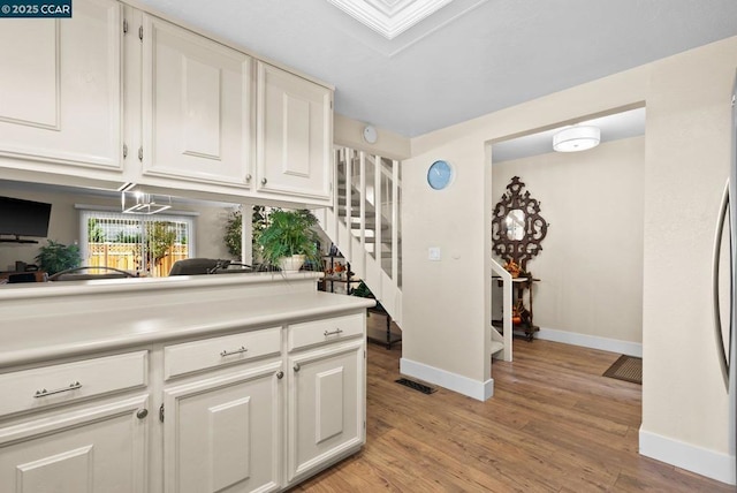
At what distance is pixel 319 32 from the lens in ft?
5.53

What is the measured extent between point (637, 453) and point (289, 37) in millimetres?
3059

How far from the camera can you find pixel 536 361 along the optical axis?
3672 millimetres

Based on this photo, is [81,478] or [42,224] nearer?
[81,478]

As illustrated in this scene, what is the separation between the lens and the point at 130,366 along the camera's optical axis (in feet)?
3.99

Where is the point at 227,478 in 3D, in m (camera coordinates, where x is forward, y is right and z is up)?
(1.44, -0.60, -0.99)

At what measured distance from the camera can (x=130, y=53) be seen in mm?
1477

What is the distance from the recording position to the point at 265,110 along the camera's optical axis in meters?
1.89

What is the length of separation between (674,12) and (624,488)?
7.56ft

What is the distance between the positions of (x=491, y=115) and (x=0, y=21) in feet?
8.95

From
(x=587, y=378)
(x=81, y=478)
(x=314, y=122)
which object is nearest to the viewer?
(x=81, y=478)

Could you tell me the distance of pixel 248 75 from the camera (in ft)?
5.99

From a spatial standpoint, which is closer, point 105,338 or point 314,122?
point 105,338

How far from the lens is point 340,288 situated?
17.6 feet

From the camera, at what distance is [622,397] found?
278 centimetres

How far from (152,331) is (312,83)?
5.35ft

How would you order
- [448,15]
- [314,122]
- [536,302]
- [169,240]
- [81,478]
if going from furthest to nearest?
[169,240] → [536,302] → [314,122] → [448,15] → [81,478]

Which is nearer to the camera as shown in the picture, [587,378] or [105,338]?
[105,338]

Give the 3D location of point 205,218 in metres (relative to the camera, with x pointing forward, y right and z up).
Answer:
(7.86, -3.78, 0.65)

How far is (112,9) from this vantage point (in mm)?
1434

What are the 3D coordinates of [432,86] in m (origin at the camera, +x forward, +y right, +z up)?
(2.24, 0.42, 1.05)

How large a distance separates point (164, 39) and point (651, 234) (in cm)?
276

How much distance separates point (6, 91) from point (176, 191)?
0.65 m
